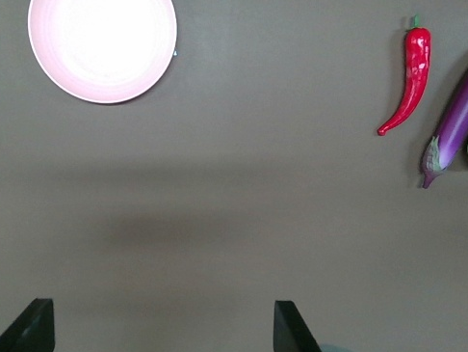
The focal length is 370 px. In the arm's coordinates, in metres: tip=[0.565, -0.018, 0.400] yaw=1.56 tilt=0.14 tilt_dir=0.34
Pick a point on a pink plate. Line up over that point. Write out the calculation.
Pink plate: pixel (103, 24)
Going straight down, the gripper lands at: (168, 149)
Error right in the picture: about -0.085 m
Error up in the picture: about 0.176 m
Picture right, in the arm's axes = (cos(yaw), sin(yaw)) = (cos(1.56), sin(1.56)) = (0.011, 1.000)
Picture up, in the arm's axes = (-sin(yaw), cos(yaw)) = (-1.000, 0.011)
Move = error right * picture right + error up * picture up = -0.085 * (0.011, 1.000) + 0.176 * (-1.000, 0.011) = (-0.177, -0.083) m
New position = tip + move = (0.565, -0.018) + (-0.177, -0.083) = (0.388, -0.101) m
Distance to move = sqrt((-0.177)^2 + (-0.083)^2) = 0.195 m
Lined up already (within 0.02 m)? 0.195 >= 0.02, so no
